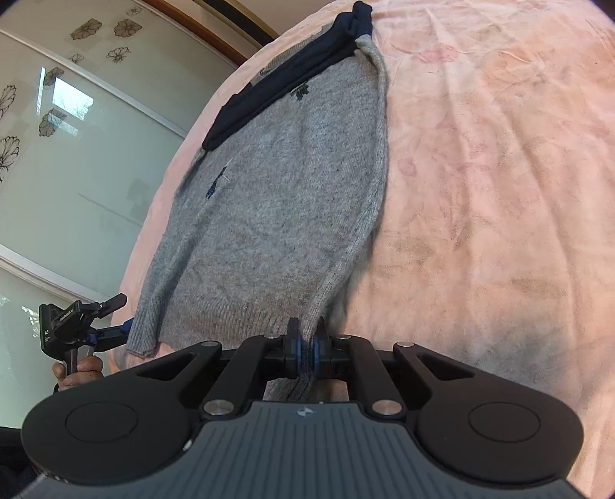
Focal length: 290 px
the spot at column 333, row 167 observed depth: 216 mm.
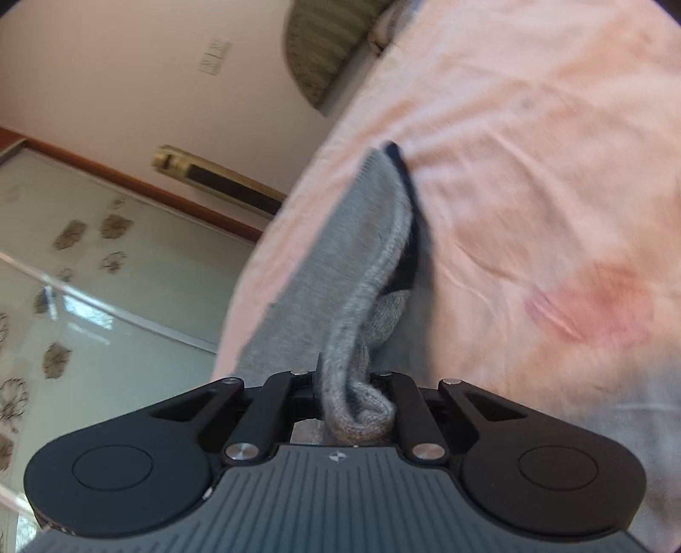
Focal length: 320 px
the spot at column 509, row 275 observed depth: 119 mm.
